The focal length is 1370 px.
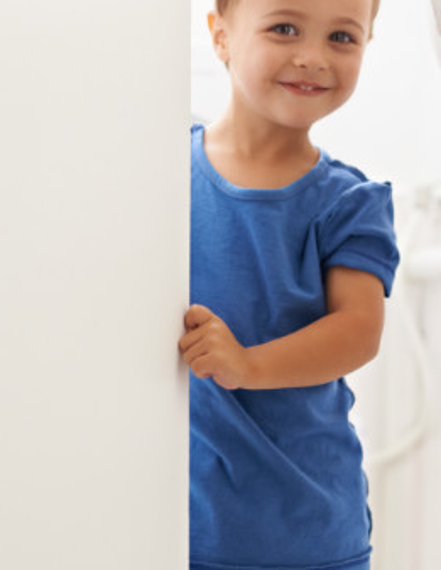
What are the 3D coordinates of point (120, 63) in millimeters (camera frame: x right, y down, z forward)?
(-74, -164, 1037)

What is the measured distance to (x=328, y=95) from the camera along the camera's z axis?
122 cm

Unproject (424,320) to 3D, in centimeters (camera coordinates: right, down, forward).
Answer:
(29, 5, 196)

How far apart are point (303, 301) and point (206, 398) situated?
0.42ft

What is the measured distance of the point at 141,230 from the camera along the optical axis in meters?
1.07

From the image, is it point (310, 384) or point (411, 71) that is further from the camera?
point (411, 71)

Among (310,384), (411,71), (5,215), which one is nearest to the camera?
(5,215)

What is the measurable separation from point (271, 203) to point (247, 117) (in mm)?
90

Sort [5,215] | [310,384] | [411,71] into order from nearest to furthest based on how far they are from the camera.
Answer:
[5,215] → [310,384] → [411,71]

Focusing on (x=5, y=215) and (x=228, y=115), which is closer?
(x=5, y=215)

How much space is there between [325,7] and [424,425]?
89cm

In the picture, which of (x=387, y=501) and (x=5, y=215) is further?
(x=387, y=501)

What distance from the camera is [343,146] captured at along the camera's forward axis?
1.98 m

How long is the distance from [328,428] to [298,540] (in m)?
0.11

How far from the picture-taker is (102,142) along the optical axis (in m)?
1.03

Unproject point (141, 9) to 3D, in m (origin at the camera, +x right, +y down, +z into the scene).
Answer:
(-0.06, -0.21, 1.05)

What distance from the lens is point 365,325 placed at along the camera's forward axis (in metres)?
1.20

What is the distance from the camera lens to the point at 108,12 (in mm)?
1025

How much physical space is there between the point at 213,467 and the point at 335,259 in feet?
0.72

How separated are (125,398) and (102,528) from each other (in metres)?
0.10

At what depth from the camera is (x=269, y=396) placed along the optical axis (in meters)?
1.24

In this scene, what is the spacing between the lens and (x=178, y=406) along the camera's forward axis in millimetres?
1116

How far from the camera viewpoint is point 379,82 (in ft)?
6.53
